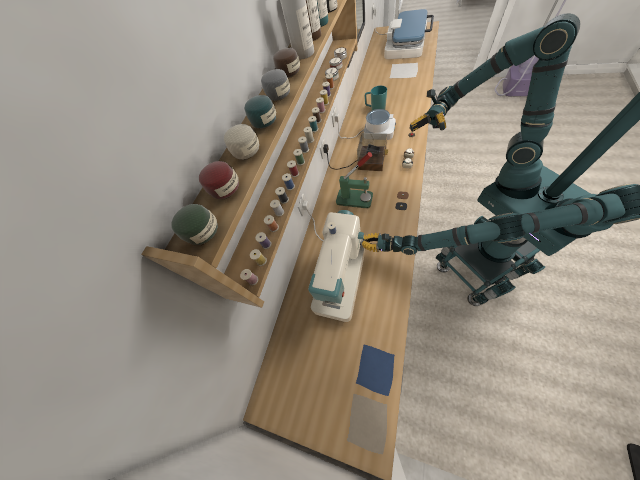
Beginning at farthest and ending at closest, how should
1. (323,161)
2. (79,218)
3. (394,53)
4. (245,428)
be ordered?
(394,53) → (323,161) → (245,428) → (79,218)

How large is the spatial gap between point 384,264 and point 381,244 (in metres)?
0.145

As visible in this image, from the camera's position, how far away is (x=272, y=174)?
2.902ft

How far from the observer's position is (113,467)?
1.579 ft

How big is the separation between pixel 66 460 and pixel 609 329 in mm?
2603

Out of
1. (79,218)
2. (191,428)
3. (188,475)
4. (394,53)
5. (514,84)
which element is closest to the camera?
(79,218)

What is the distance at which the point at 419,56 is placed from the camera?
194.2 centimetres

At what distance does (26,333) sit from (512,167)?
4.817ft

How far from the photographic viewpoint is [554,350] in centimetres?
157.1

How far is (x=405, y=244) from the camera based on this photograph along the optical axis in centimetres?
101.9

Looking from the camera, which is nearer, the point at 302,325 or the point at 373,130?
the point at 302,325

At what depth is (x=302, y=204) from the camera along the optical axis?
1206 mm

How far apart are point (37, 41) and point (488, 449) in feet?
7.479

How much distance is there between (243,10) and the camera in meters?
0.636

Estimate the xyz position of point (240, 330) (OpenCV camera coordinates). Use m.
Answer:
(-0.282, 0.321, 0.853)

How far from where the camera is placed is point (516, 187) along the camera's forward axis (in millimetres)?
1044

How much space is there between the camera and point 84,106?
1.169 feet

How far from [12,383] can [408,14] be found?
2952 mm

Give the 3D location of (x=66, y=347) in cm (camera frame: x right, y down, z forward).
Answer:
(-39.9, 16.9, 37.9)

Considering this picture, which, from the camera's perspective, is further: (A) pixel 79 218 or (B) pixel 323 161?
(B) pixel 323 161

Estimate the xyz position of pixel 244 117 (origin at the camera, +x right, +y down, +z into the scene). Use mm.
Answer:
(-221, -358, 703)

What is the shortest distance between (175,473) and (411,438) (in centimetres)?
147.4

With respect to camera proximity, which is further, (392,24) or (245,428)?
(392,24)
